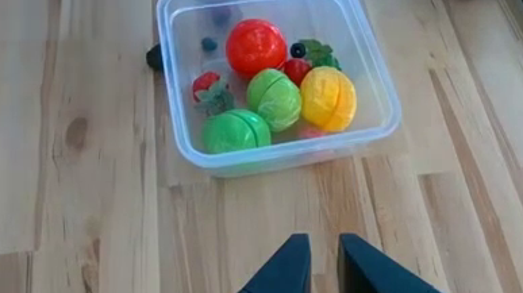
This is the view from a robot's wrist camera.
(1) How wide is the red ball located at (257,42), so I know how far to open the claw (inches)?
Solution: 2.0
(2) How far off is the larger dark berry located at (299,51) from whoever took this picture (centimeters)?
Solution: 40.1
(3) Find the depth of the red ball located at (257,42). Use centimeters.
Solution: 38.3
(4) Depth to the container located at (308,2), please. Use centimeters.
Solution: 40.7
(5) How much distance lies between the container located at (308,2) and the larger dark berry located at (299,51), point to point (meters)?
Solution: 0.050
